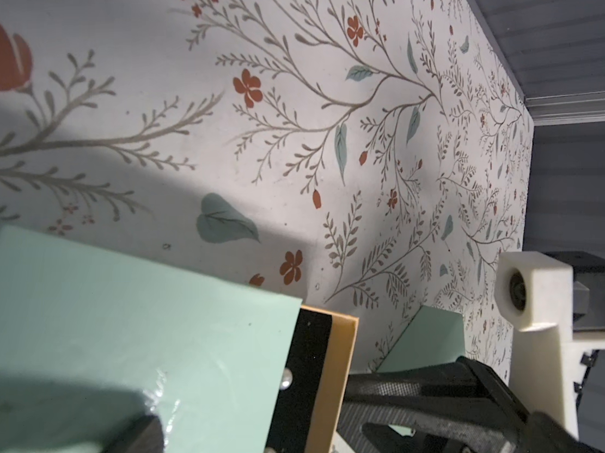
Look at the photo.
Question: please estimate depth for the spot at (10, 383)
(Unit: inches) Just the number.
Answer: 3.0

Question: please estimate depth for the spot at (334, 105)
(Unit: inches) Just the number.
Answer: 7.8

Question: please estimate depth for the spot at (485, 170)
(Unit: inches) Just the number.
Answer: 16.6

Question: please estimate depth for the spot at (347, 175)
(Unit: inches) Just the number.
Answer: 8.4

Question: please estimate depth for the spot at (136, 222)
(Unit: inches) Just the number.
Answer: 5.0

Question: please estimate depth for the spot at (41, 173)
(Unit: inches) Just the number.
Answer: 4.2

